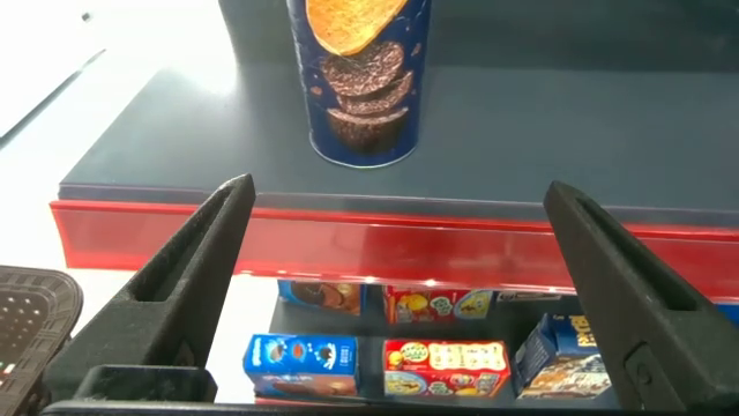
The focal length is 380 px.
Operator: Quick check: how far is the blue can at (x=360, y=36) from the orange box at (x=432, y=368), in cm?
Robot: 40.3 cm
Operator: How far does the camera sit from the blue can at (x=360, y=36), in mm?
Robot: 161 mm
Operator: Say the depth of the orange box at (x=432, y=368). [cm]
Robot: 45.5 cm
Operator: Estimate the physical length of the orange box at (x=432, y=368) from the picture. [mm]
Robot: 152 mm
